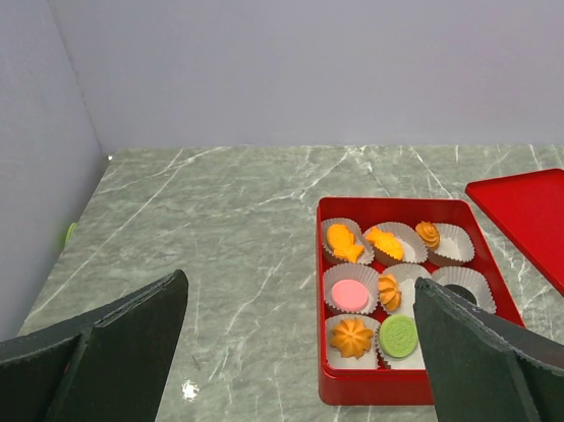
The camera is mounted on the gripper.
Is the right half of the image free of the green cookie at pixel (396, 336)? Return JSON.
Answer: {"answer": "no"}
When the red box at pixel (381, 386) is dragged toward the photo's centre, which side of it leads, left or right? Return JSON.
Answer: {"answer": "left"}
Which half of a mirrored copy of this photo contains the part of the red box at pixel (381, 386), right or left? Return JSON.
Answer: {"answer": "left"}
